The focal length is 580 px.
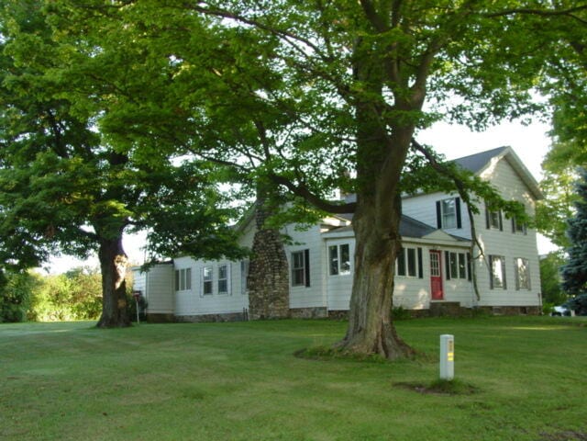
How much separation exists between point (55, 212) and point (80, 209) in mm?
1252

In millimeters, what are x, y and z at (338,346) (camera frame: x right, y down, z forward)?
(867, 2410, 11055)

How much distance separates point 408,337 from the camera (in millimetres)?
14070

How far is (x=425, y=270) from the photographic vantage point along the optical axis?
23.7 m

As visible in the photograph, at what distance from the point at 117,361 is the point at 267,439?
6.17 meters

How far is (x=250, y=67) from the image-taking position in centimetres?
964

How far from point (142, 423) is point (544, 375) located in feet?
20.1

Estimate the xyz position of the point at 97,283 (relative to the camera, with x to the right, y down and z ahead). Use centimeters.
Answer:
(-1275, 409, 3769)

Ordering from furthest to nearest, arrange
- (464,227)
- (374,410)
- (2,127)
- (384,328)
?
1. (464,227)
2. (2,127)
3. (384,328)
4. (374,410)

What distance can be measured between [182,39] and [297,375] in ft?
18.9

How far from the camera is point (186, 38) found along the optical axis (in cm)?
965

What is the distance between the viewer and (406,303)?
22.8 m

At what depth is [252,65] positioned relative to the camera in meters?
9.75

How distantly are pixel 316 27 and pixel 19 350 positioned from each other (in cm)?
997

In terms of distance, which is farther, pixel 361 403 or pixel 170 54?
pixel 170 54

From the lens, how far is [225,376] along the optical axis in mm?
9078

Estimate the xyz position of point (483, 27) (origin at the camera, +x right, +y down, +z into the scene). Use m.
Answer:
(3.17, -3.21, 9.62)

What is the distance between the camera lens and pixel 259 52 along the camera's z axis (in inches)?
382

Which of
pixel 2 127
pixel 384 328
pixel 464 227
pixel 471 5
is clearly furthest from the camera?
pixel 464 227

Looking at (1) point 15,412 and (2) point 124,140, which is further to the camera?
(2) point 124,140

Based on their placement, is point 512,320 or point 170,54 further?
point 512,320

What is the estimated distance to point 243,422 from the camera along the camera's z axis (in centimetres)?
622

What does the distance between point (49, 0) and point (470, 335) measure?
11978 mm
